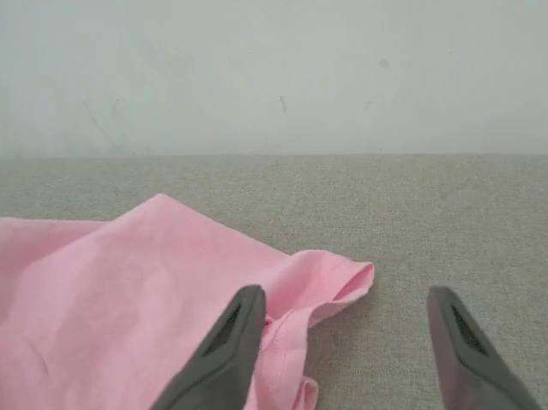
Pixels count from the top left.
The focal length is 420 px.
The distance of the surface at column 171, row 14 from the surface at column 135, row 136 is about 18.4 cm.
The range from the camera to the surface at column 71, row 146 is 66.7 cm.
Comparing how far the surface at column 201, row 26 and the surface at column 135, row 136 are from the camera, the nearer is the surface at column 201, row 26.
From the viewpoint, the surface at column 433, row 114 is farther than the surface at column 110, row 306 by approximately 28.1 cm.
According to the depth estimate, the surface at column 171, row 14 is 51.0 cm from the camera.
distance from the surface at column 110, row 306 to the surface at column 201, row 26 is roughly 38.1 cm
